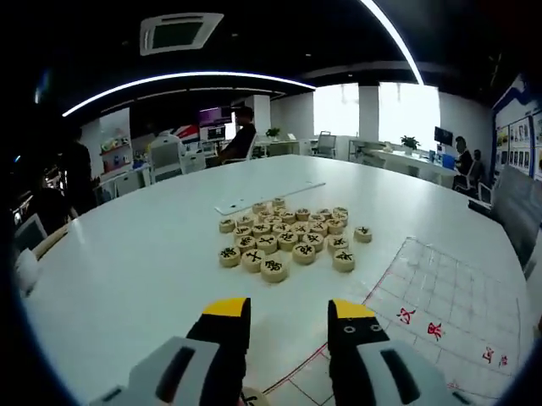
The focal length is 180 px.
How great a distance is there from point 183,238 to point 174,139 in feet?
7.515

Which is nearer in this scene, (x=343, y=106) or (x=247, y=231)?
(x=247, y=231)

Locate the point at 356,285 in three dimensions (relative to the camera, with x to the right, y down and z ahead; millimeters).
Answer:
(74, 67, 160)

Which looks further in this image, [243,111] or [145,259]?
[243,111]

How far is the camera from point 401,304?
0.422 feet

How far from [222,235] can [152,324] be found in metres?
0.165

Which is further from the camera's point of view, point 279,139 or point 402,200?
point 279,139

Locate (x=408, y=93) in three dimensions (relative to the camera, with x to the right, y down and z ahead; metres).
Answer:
(3.038, -3.040, 2.718)

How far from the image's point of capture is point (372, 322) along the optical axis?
0.216ft

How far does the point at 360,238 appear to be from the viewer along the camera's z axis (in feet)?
0.742

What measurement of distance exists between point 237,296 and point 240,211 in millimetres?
201

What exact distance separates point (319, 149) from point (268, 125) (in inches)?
116.29

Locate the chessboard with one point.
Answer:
(440, 304)

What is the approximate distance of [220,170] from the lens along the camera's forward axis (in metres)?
0.726

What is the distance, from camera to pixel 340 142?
14.715ft

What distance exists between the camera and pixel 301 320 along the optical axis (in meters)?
0.131

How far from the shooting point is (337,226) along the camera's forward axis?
0.806 feet

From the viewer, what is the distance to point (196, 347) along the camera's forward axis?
52 millimetres
